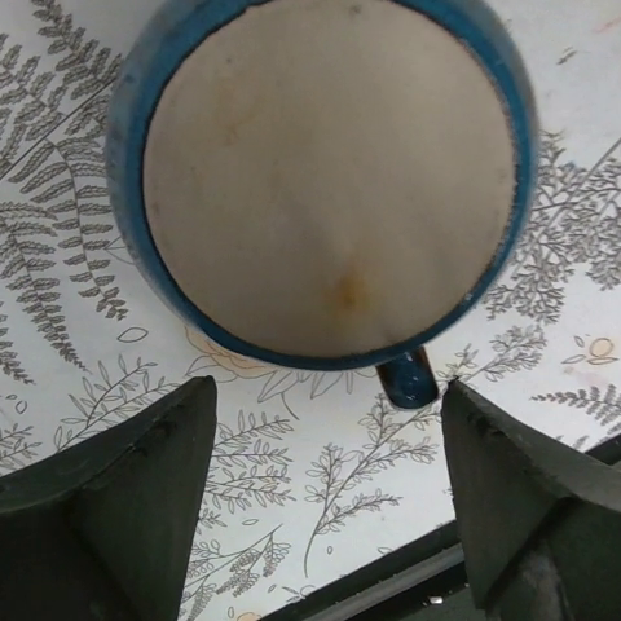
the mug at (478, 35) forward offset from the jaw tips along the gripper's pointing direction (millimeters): 7
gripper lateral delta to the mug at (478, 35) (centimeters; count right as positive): 2.5
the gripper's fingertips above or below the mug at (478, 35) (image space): below
